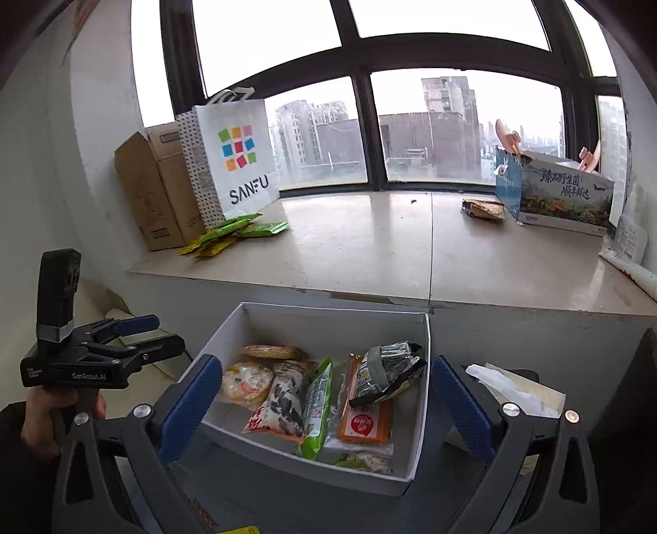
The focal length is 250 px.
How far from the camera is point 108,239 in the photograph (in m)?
0.62

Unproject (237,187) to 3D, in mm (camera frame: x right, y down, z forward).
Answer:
(-269, -305, 721)

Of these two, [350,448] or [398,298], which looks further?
[398,298]

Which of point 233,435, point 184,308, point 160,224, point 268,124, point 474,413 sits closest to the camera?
point 474,413

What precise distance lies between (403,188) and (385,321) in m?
0.58

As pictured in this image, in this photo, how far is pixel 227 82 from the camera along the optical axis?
0.73m

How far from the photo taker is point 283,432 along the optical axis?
0.26 metres

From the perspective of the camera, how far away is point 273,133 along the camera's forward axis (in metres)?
0.81

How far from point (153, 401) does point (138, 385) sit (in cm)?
14.0

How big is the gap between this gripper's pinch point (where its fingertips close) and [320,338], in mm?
250

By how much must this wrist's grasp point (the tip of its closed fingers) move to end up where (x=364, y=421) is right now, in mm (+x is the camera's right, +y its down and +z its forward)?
(46, 122, 130)

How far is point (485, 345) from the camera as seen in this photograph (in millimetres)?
302

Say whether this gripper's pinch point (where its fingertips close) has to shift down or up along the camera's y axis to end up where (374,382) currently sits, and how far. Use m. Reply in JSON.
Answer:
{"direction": "down", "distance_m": 0.072}

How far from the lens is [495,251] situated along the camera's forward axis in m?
0.37

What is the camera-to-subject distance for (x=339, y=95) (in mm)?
659

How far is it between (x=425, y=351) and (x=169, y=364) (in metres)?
0.83

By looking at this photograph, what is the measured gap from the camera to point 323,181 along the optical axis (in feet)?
2.87

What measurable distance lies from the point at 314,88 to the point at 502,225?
0.72 metres

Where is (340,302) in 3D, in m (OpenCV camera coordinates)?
(0.024, 0.027, 0.363)

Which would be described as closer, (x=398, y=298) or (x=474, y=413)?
(x=474, y=413)

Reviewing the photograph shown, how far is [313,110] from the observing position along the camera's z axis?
72.2 cm

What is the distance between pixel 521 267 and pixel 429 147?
20.95 inches

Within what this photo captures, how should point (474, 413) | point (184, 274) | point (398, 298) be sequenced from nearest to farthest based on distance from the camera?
point (474, 413)
point (398, 298)
point (184, 274)

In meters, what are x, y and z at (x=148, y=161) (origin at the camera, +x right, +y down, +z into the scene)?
(-0.495, -0.348, 0.526)

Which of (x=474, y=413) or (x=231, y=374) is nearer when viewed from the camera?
(x=474, y=413)

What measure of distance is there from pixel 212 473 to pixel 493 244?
0.60m

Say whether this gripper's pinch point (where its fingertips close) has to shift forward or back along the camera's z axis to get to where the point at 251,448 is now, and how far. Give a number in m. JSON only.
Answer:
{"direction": "forward", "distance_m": 0.084}
